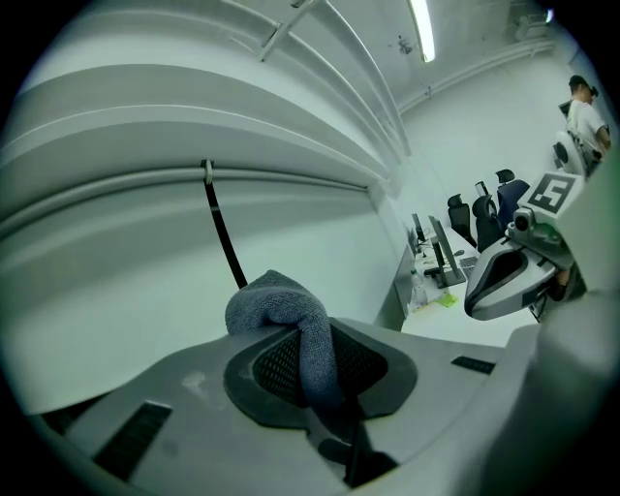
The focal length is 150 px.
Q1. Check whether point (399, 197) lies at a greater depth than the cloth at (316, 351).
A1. Yes.

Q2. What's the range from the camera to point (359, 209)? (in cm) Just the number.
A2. 139.1

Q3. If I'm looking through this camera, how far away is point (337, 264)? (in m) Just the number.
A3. 0.847

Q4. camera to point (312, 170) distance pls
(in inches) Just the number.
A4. 35.3

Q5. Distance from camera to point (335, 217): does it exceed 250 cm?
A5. No.

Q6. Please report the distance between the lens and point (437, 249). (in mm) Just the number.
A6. 733

